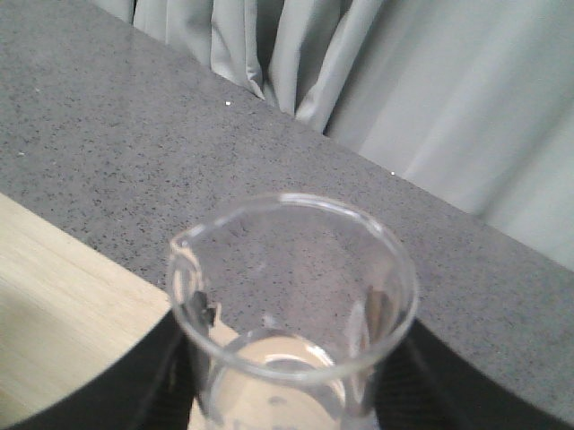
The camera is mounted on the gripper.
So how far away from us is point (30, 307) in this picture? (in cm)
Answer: Around 25.7 cm
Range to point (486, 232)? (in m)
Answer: Around 0.512 m
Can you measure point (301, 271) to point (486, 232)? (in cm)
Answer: Around 44.8 cm
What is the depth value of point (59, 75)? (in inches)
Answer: Around 17.7 in
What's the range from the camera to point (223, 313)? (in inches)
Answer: Around 4.8 in
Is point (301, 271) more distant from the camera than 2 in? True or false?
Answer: True
